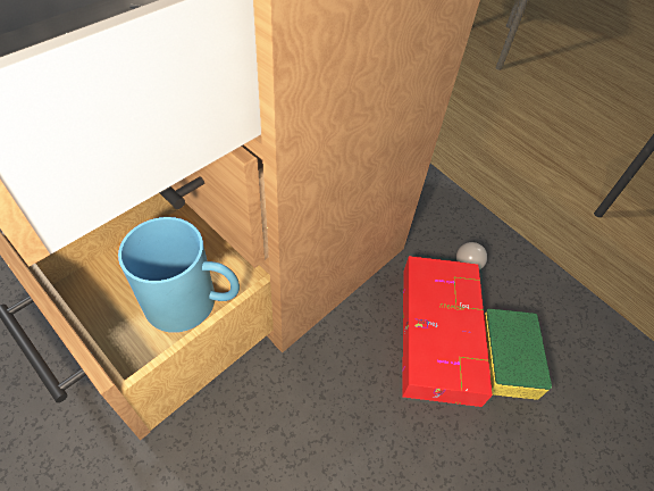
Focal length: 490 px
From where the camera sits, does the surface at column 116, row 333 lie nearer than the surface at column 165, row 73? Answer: No
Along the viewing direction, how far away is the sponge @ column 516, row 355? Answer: 55.9 cm
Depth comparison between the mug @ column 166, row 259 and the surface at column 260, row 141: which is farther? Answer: The mug @ column 166, row 259
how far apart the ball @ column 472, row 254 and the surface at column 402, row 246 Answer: 9.3 cm
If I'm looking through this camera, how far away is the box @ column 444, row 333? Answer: 56.8 cm
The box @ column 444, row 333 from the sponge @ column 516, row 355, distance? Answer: 8.2 cm
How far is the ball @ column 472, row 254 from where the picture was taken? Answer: 64.1 cm
